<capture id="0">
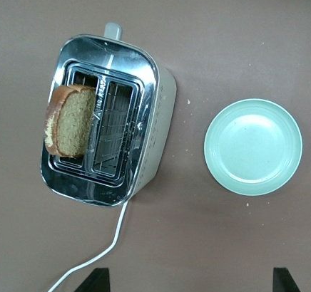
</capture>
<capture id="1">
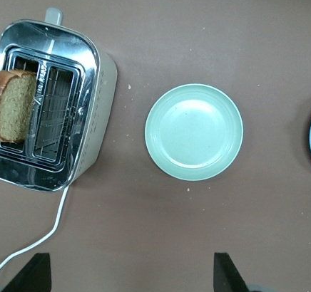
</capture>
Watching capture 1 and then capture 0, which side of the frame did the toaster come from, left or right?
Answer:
Left.
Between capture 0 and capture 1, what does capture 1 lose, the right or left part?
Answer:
Left.
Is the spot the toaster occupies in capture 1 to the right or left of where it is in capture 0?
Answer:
Left.
